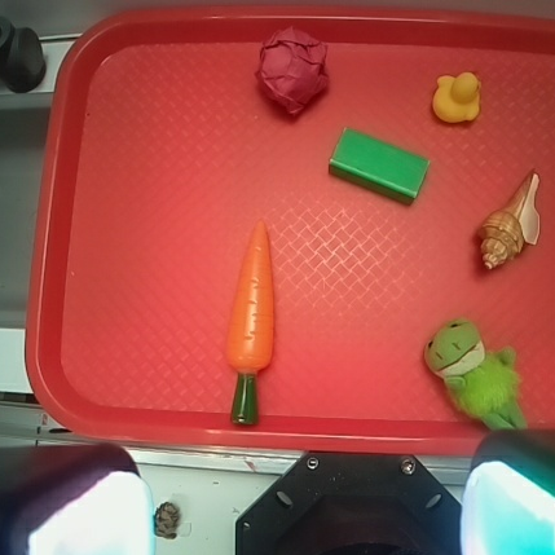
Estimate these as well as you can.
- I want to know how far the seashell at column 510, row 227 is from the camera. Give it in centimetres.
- 25.8cm.
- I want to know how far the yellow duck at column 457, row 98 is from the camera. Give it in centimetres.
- 28.0cm.
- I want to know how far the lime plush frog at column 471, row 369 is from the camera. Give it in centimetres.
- 25.1cm.
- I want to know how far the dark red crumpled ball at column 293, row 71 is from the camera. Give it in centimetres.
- 26.9cm.
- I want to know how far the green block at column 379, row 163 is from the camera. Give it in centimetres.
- 28.1cm.
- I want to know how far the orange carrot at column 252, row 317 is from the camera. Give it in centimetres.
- 27.4cm.
